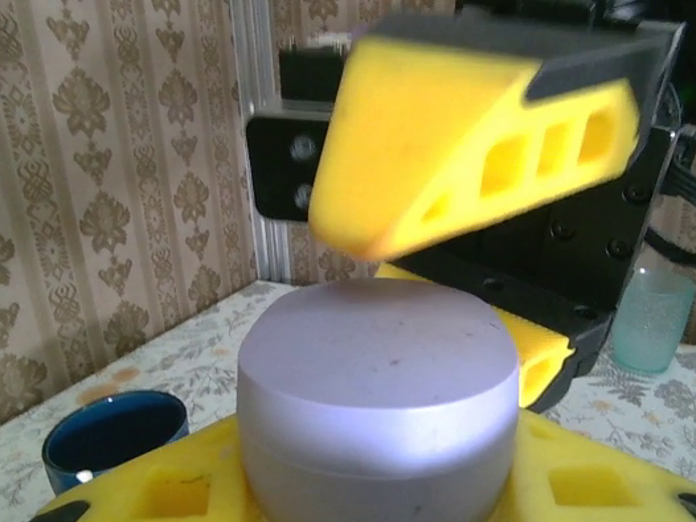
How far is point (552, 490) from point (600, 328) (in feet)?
0.255

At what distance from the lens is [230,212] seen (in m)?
0.807

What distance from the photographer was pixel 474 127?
0.241 feet

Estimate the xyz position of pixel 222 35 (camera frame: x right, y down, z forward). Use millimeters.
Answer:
(-180, -327, 744)

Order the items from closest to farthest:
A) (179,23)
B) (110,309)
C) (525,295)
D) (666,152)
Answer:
(666,152) → (525,295) → (110,309) → (179,23)

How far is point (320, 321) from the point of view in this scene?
75mm

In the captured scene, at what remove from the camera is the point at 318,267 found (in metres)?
0.868

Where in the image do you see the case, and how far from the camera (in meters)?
[379, 423], 0.055 meters

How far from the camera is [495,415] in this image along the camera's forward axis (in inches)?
2.40

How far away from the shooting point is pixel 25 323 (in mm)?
540

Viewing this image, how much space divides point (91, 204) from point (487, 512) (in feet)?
2.032

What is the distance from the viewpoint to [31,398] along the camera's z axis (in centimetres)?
55.2

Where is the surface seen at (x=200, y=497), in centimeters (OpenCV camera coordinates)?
(-1.9, 3.0, 6.7)

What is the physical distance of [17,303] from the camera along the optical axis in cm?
53.0

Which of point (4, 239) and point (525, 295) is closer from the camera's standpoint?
point (525, 295)

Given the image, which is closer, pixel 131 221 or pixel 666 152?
pixel 666 152

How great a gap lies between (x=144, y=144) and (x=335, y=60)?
0.545 m
